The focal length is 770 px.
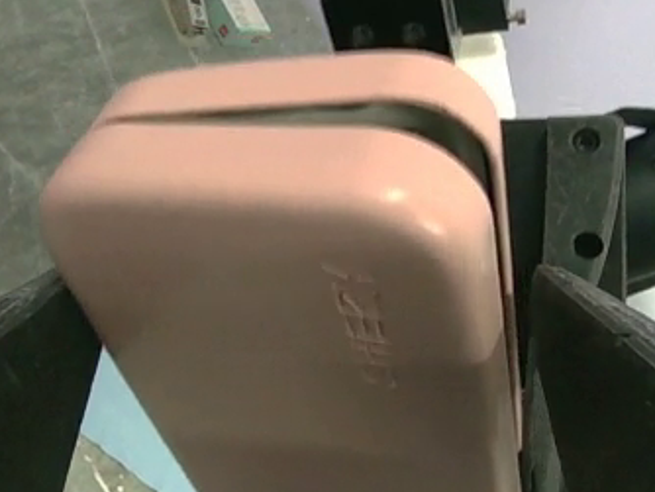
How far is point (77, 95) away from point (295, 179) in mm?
654

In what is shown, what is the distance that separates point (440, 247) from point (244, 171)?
0.03m

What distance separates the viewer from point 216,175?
0.10 meters

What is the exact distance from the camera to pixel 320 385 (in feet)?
0.39

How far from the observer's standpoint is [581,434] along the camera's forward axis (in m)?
0.12

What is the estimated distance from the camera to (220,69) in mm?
122

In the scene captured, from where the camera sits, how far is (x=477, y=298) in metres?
0.10

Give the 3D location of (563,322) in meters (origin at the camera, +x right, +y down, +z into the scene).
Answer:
(0.038, 0.012, 0.126)

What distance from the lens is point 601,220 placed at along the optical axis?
21.2cm

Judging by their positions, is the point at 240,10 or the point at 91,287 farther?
the point at 240,10

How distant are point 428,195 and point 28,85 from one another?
2.131ft

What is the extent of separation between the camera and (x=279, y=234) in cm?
9.6

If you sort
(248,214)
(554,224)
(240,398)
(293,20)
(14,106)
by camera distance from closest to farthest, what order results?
(248,214)
(240,398)
(554,224)
(14,106)
(293,20)

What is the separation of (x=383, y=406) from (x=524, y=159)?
0.14 metres

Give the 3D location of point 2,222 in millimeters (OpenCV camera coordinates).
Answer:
(-250, -18, 588)

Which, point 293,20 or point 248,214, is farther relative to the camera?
point 293,20

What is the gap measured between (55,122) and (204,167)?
0.61 meters

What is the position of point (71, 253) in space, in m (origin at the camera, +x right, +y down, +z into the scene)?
(-0.037, 0.001, 0.111)

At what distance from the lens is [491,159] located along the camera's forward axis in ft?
0.36

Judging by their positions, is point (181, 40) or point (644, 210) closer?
point (644, 210)

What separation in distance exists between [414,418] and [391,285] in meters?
0.03

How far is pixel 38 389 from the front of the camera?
11.7 cm

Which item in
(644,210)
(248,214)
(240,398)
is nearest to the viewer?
(248,214)
